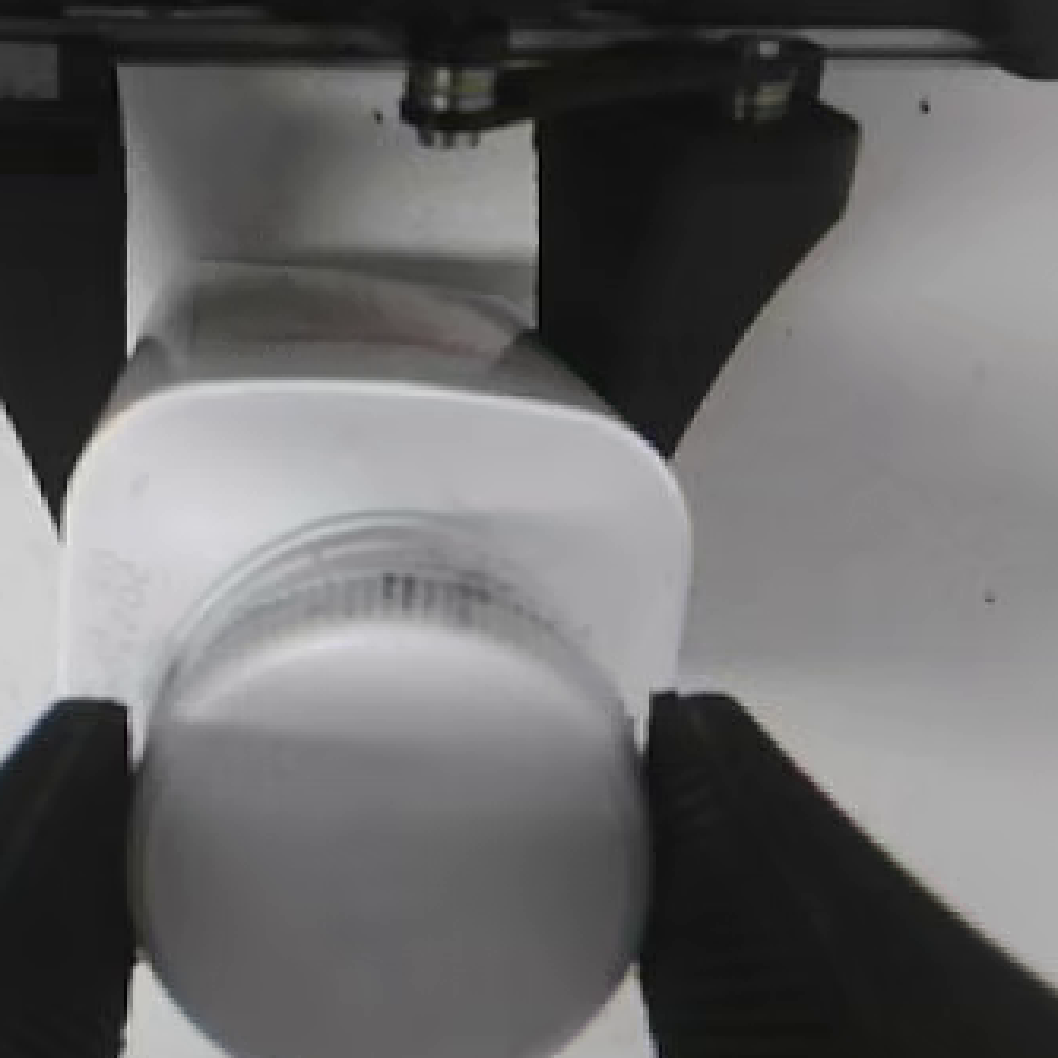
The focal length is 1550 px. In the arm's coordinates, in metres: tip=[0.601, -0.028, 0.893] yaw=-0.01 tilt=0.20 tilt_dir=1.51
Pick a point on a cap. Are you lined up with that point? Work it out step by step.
Cap: at (388, 901)
Going straight down, the gripper lands at: (394, 815)
Error right in the image ≈ -0.001 m
Error up in the image ≈ -0.003 m
Image right, in the arm's axes = (cos(yaw), sin(yaw)) = (cos(-0.01), sin(-0.01)) = (1.000, -0.010)
Image up, in the arm's axes = (-sin(yaw), cos(yaw)) = (0.010, 1.000)
Move = error right × image right + error up × image up = -0.001 × (1.000, -0.010) + (-0.003) × (0.010, 1.000) = (-0.001, -0.003) m
Target = tip + move = (0.601, -0.028) + (-0.001, -0.003) = (0.600, -0.031) m
Length of the move = √((-0.001)² + (-0.003)²) = 0.003 m
Lined up (within 0.02 m)? 0.003 < 0.02, so yes
